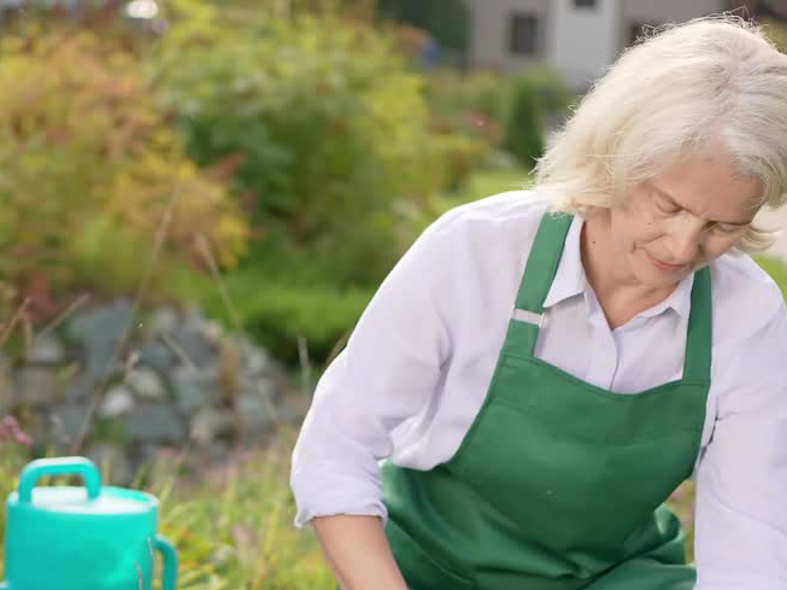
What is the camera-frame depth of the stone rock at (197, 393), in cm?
703.1
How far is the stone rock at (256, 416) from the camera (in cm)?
698.4
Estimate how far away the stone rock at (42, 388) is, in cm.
666.8
